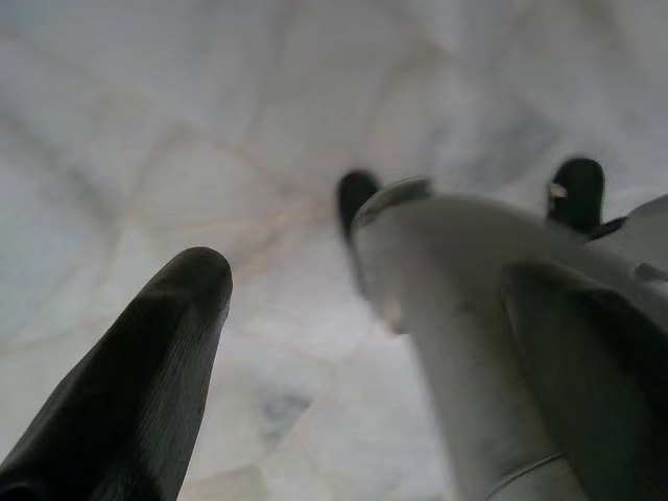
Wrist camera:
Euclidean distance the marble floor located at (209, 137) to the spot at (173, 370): 0.552 m.
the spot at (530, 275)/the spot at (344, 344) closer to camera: The spot at (530, 275).
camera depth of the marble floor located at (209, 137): 0.571 m.
